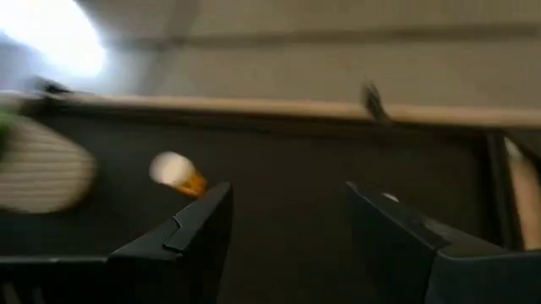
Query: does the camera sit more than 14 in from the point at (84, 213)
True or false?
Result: True.
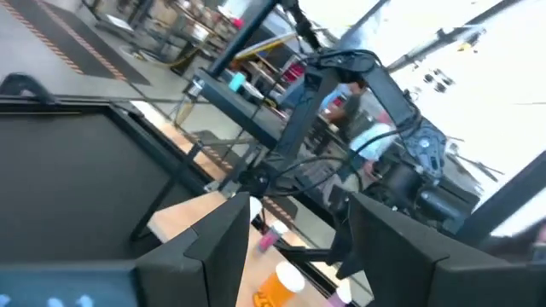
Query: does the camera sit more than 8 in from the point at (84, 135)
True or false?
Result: True.
